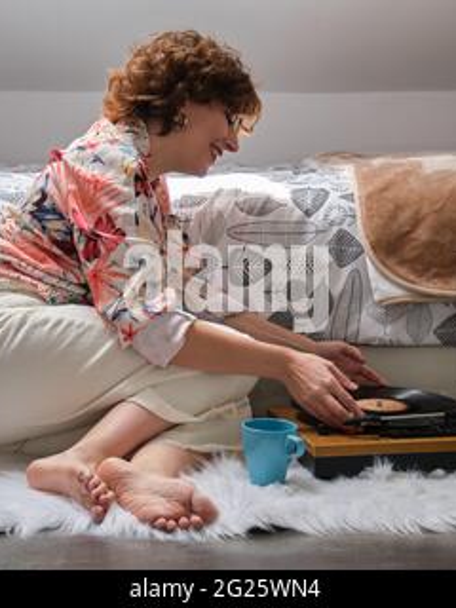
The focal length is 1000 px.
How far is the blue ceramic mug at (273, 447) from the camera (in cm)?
155.9
